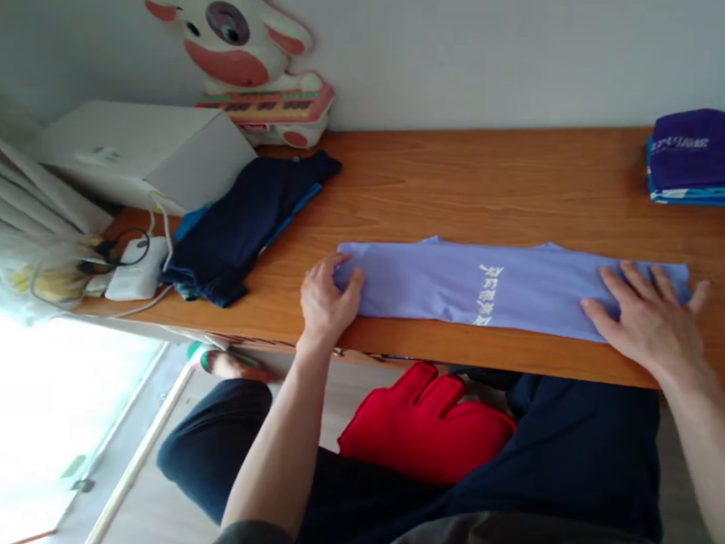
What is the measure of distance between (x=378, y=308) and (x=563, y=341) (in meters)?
0.247

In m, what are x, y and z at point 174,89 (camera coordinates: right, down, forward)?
(-0.398, -0.516, 0.777)

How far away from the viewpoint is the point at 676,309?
0.321m

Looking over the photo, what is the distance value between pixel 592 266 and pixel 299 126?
0.593 meters

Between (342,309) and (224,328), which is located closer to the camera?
(342,309)

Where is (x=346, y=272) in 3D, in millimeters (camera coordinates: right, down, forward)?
(-21, 1, 463)

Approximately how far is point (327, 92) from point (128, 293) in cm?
58.1

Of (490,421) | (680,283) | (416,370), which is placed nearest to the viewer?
(680,283)

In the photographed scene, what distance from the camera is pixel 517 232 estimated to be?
0.464 meters

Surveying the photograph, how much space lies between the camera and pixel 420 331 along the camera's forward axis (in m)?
0.408

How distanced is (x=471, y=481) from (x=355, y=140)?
0.835m

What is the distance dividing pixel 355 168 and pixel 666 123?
50.4 cm

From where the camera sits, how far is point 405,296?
1.400 feet

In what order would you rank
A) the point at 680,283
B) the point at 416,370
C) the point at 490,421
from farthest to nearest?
the point at 416,370
the point at 490,421
the point at 680,283

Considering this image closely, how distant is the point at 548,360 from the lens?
0.351m

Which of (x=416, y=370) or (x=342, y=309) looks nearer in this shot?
(x=342, y=309)

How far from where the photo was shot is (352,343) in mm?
425

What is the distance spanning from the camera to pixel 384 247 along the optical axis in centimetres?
48.9

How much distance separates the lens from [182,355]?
3.755ft

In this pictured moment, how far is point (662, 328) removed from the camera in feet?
0.994

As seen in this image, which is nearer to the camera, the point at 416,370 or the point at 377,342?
the point at 377,342

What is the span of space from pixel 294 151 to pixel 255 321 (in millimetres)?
468

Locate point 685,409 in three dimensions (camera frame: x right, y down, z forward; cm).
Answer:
(32.6, 18.3, 26.2)
